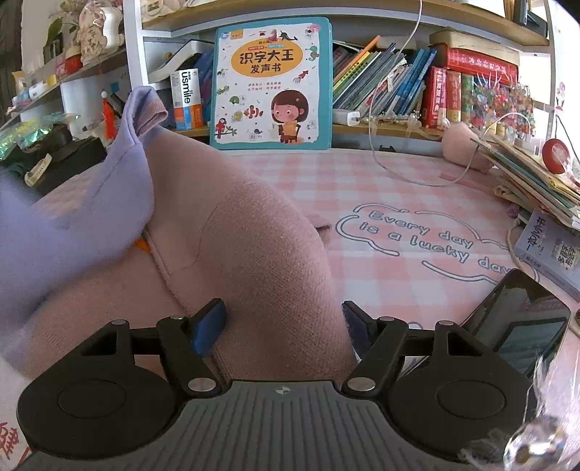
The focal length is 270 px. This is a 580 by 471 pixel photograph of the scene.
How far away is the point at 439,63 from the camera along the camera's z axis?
16.61 inches

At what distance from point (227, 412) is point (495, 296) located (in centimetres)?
20.0

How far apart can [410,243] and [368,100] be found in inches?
15.97

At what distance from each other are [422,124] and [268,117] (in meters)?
0.33

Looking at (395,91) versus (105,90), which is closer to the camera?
(395,91)

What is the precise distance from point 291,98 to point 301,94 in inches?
0.77

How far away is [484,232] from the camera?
0.23 metres

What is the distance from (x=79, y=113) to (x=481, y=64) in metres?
1.17

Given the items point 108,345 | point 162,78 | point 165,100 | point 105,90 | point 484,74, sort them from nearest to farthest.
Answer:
point 108,345 < point 484,74 < point 162,78 < point 165,100 < point 105,90

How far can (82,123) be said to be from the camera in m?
0.69

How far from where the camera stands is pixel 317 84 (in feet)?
1.45

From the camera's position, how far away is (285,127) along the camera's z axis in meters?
0.48

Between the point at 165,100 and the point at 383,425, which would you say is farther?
the point at 165,100

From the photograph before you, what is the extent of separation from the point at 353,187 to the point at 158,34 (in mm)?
604

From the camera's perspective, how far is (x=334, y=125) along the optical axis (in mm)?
480

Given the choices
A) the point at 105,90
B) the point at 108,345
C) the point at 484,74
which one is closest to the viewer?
the point at 108,345

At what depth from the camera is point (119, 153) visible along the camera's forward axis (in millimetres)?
224

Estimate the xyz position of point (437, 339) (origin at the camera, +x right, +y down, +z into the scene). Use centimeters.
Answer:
(4.9, 3.1, 7.1)

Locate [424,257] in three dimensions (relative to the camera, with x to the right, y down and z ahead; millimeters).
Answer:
(121, 14, 207)

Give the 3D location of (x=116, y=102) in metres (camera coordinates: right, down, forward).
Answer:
(-0.544, -0.459, 0.684)

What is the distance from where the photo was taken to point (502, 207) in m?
0.27

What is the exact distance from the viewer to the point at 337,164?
1.330 feet

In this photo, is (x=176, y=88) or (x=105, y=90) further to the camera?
(x=105, y=90)
